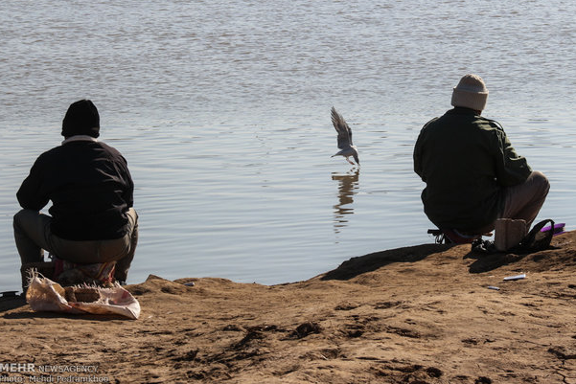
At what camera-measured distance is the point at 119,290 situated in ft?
32.0

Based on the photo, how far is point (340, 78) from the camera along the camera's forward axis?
3520 centimetres

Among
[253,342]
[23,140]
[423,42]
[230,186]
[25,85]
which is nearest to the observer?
[253,342]

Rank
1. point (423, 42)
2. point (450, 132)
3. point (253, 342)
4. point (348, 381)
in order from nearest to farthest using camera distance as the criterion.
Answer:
point (348, 381), point (253, 342), point (450, 132), point (423, 42)

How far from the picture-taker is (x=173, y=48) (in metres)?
40.4

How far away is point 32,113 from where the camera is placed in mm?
28992

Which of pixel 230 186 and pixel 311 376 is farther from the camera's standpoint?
pixel 230 186

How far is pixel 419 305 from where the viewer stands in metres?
8.47

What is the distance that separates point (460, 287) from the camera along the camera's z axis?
31.8 ft

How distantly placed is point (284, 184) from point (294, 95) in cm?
1327

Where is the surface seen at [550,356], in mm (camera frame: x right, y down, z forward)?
(1035, 650, 7127)

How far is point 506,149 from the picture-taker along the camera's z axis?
1224 centimetres

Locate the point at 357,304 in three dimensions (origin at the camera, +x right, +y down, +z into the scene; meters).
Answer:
(0.34, 0.56, 9.01)

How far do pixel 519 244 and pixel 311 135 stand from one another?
14166 mm

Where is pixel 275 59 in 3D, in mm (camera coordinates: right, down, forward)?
(-264, -2802, 38306)

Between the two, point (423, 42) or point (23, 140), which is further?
point (423, 42)

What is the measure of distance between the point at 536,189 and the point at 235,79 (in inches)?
889

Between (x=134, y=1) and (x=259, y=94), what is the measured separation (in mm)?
20011

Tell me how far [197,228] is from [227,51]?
24.3m

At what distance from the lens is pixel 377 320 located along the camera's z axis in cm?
819

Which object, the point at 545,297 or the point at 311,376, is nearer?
the point at 311,376

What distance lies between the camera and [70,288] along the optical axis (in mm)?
9747

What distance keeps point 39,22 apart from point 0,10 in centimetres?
320
